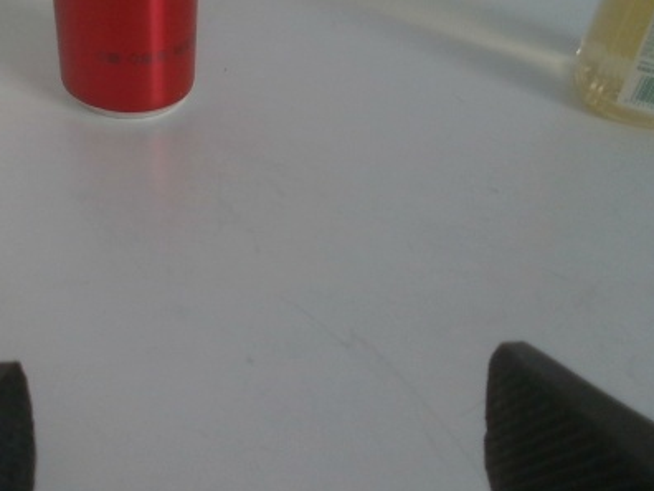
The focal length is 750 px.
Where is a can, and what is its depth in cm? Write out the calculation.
Pixel: (124, 10)
Opposite edges: (55, 16), (197, 16)
Apparent size = 197 - 55 = 142 px
Real size: about 5.7 cm
Depth = focal length * real size / apparent size = 750 * 5.7 / 142 = 30.1 cm
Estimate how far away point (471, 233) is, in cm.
28.1
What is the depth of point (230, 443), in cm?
20.0
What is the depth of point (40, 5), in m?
0.400
